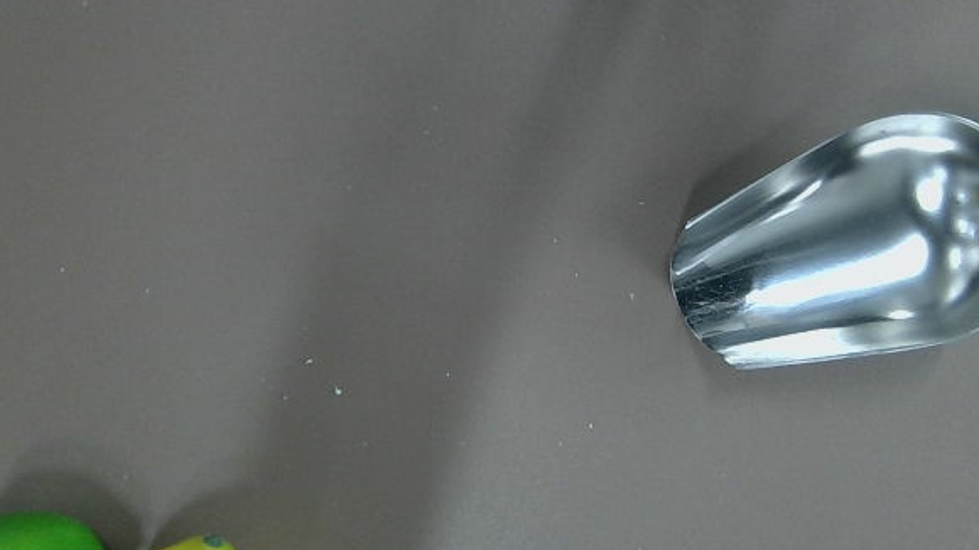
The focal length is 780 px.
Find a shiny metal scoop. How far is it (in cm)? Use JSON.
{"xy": [895, 238], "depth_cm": 33.8}
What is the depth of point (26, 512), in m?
0.341
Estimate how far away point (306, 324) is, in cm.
36.1
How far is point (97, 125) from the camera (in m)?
0.363
